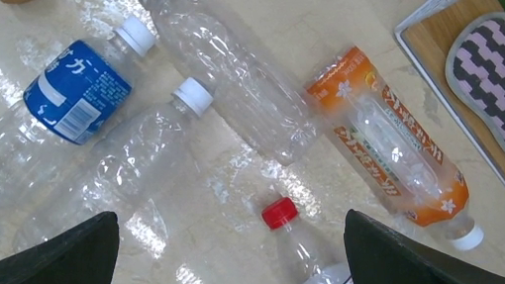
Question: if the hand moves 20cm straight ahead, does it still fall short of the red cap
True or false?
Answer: false

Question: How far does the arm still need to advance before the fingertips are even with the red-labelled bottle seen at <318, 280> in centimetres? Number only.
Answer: 6.4

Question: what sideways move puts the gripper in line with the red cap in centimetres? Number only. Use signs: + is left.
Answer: -4.3

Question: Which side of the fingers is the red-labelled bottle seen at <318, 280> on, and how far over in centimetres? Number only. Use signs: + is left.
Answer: -7.5

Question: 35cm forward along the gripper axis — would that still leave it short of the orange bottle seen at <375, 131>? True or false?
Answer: false

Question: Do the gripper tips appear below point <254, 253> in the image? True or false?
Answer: false

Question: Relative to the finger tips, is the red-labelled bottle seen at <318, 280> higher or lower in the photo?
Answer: lower

